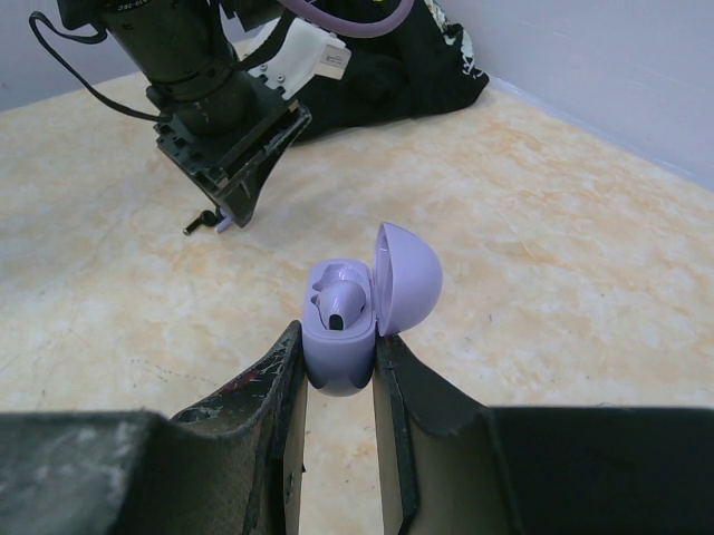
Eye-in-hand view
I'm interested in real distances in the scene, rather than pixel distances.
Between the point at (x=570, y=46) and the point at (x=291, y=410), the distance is 61.4 centimetres.
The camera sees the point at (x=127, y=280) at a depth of 36.9 centimetres.
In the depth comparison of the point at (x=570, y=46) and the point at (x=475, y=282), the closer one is the point at (x=475, y=282).
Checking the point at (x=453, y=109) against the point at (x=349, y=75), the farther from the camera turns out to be the point at (x=453, y=109).
